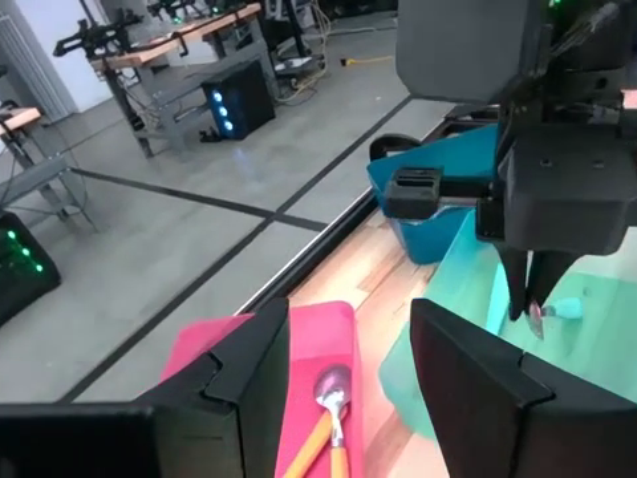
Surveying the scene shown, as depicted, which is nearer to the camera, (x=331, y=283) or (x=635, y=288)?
(x=635, y=288)

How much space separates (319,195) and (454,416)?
233.7cm

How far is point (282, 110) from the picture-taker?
3.737 metres

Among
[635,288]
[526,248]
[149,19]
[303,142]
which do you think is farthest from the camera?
[149,19]

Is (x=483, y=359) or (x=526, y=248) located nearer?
(x=483, y=359)

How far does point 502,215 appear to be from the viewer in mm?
247

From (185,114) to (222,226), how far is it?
1.486 meters

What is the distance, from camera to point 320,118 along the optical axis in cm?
334.5

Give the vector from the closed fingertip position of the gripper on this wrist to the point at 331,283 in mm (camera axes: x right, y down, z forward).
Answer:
(8, 37, 439)

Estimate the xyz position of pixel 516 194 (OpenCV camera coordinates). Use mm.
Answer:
(86, -19, 188)

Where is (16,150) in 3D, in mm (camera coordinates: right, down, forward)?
(-1797, -525, 2507)

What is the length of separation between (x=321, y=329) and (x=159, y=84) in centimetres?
358.5

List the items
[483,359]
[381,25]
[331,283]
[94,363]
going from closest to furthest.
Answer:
[483,359] < [331,283] < [94,363] < [381,25]

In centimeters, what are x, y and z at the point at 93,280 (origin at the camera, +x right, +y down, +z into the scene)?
(-123.5, 22.9, 232.3)

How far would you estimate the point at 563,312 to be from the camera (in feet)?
1.387

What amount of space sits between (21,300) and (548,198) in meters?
2.718

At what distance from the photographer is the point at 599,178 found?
183mm

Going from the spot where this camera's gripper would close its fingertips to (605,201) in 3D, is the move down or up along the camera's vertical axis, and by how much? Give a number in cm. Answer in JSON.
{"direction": "up", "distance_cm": 3.5}

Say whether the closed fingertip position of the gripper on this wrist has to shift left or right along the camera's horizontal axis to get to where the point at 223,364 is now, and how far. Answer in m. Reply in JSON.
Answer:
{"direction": "left", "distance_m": 0.024}

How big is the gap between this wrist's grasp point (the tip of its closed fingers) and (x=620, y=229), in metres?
0.140

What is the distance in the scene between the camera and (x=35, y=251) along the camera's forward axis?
2315 mm

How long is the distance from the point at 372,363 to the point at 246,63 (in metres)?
3.417

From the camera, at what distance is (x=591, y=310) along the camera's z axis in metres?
0.417

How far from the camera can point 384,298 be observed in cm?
50.3

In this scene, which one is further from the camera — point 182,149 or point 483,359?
point 182,149

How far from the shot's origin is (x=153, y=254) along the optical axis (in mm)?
2377

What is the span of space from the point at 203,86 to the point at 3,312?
205.8cm
